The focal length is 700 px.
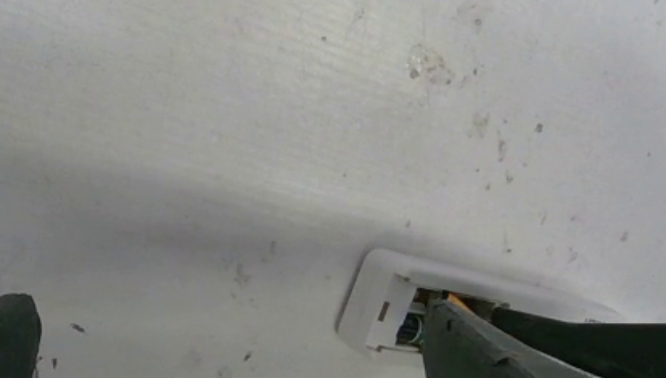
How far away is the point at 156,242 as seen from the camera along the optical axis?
0.630 ft

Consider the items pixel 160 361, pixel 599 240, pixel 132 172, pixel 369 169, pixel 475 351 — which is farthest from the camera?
pixel 599 240

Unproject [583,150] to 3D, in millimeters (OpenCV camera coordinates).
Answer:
(102, -15, 301)

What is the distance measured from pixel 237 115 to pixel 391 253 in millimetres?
76

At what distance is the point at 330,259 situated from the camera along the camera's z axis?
23.3cm

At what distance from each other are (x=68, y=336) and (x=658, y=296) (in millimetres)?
309

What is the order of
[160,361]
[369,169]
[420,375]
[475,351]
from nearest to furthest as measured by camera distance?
[475,351], [160,361], [369,169], [420,375]

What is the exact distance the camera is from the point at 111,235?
18.3 centimetres

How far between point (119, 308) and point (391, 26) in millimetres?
118

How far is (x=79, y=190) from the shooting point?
0.573ft

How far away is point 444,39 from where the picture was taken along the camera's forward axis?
23.7 centimetres

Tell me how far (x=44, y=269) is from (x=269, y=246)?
0.229 ft

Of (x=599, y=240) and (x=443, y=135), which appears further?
(x=599, y=240)

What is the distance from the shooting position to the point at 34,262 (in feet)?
0.56

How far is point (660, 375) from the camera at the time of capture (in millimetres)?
184

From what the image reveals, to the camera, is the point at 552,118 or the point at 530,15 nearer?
the point at 530,15

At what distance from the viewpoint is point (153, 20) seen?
0.17 m

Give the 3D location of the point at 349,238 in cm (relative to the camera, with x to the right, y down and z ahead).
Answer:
(0.5, 1.7, 23.6)

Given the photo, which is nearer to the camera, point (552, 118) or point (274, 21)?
point (274, 21)

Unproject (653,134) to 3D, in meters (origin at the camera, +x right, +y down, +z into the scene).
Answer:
(0.141, -0.024, 0.329)

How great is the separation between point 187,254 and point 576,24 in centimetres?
17.2

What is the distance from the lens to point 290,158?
212mm

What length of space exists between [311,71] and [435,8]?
5.0 cm
